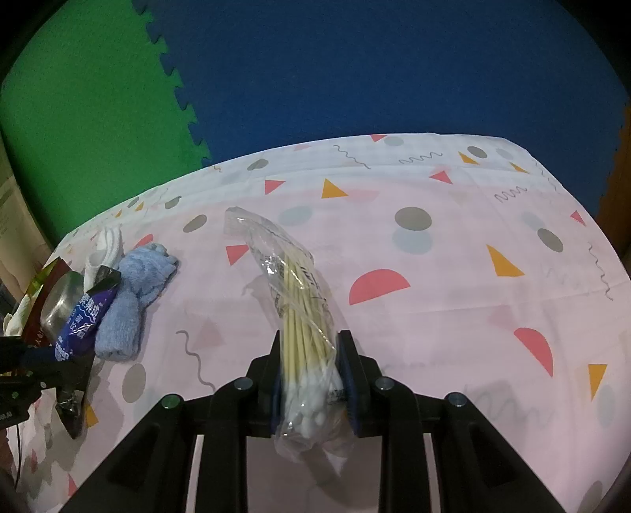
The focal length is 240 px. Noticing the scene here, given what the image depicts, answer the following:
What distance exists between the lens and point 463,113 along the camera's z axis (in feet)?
0.867

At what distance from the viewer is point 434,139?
0.929ft

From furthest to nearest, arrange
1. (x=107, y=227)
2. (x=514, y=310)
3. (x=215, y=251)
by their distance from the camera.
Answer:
(x=107, y=227) → (x=215, y=251) → (x=514, y=310)

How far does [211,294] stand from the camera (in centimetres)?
17.1

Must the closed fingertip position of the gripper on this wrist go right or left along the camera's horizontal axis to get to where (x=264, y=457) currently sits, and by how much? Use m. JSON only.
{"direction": "left", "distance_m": 0.024}

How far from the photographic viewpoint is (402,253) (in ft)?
0.527

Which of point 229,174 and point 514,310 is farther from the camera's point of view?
point 229,174

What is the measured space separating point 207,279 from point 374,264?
128 mm

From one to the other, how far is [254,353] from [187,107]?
0.403m

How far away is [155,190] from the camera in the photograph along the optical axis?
37.3 centimetres

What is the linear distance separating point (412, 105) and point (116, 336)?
0.441m

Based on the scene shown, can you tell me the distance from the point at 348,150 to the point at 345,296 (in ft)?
0.747

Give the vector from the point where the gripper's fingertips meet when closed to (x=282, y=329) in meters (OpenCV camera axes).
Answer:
(-0.013, -0.012, -0.029)

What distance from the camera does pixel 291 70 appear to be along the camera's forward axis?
0.837ft

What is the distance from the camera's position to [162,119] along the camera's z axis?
1.000 feet

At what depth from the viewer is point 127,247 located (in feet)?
0.854

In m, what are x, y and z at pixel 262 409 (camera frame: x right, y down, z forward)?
(-0.016, 0.044, 0.067)

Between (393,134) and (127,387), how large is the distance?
0.426 m

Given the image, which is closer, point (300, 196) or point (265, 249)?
point (265, 249)

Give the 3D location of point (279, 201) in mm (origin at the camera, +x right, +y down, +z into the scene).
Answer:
(-33, -72, 237)

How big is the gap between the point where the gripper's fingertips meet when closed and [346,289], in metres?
0.039

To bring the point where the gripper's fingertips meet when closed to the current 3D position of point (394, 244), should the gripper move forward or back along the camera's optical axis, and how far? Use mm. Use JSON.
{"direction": "forward", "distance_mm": 39}

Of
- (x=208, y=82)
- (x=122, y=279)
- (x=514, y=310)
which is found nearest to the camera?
(x=514, y=310)

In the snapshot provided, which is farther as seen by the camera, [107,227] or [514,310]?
[107,227]

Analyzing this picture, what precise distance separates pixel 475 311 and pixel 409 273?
50 millimetres

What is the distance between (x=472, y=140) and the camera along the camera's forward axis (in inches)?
10.74

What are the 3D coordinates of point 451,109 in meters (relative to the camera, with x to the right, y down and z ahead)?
(0.217, -0.253, 0.265)
